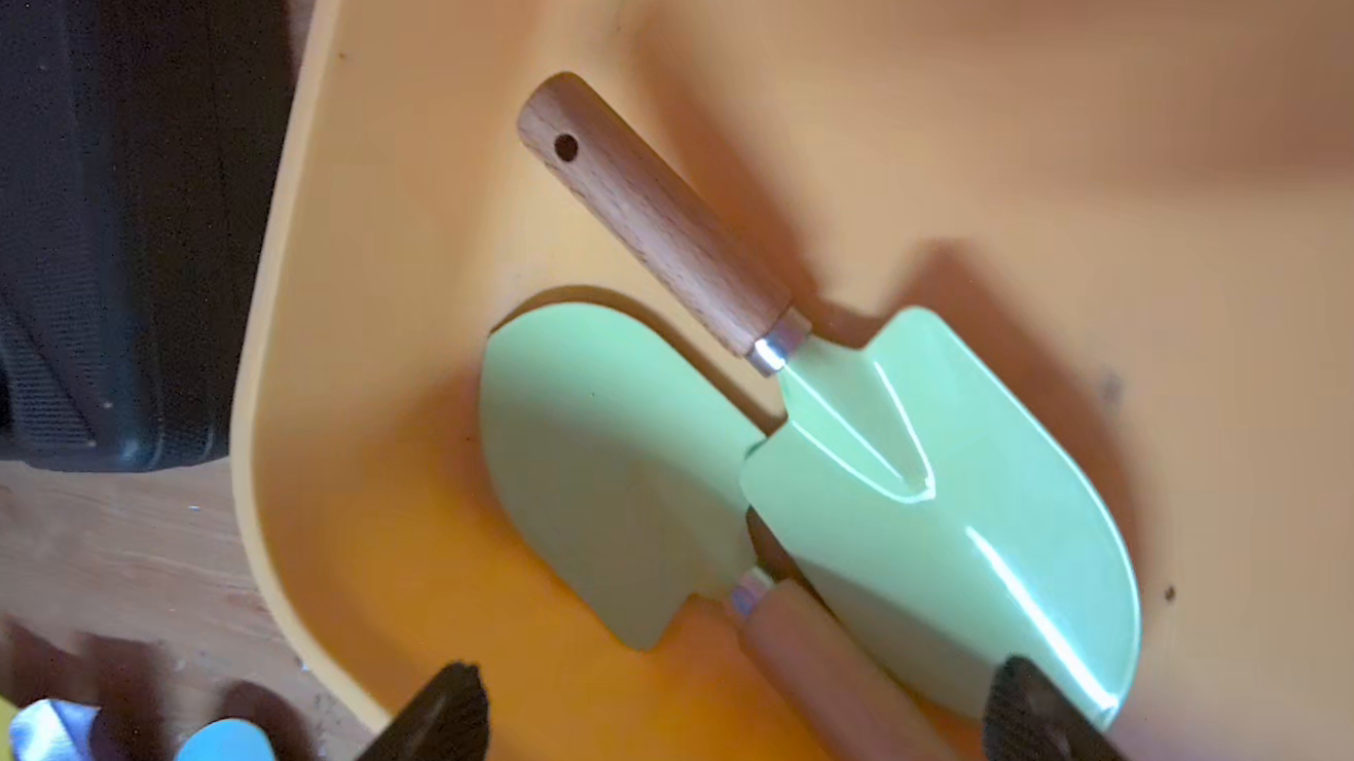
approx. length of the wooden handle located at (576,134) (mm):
80
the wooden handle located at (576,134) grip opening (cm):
2.1
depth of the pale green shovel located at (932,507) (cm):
17.4
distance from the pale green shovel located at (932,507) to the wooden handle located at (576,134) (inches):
4.9
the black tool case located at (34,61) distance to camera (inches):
8.4
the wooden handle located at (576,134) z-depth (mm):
170
